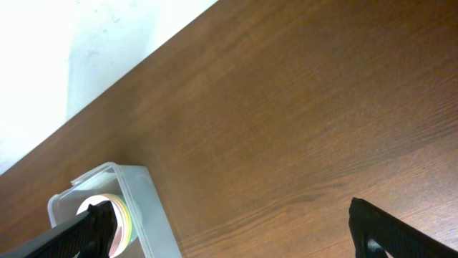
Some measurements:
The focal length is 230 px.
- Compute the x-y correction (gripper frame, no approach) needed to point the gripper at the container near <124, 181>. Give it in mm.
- left: 178 mm; down: 178 mm
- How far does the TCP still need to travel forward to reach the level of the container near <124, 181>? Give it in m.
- roughly 0.251 m
